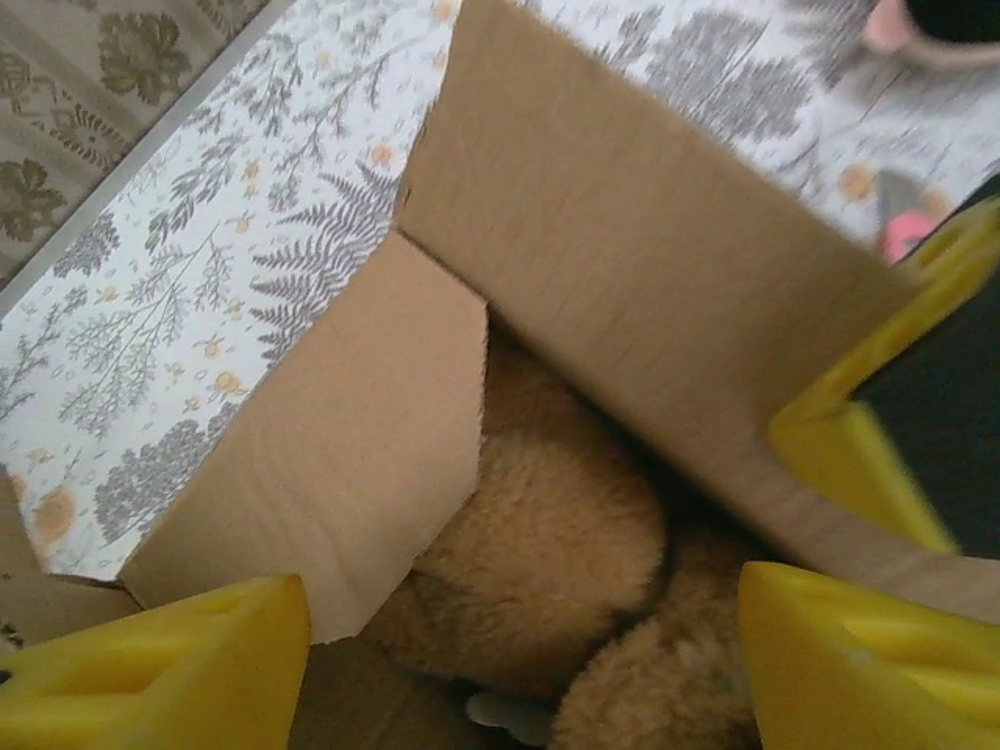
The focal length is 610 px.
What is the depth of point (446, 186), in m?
0.16
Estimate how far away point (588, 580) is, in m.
0.21
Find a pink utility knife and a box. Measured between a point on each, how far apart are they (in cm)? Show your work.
Pink utility knife: pixel (903, 217), depth ≈ 34.5 cm
Box: pixel (567, 207), depth ≈ 14.4 cm
Offset across the image ≈ 21.9 cm
Depth offset = 34.5 - 14.4 = 20.1 cm
Total distance = √(offset across the image² + depth offset²) = √(21.9² + 20.1²) = 29.7 cm
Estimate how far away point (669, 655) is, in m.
0.19
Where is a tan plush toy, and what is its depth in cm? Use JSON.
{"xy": [578, 589], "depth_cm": 21.1}
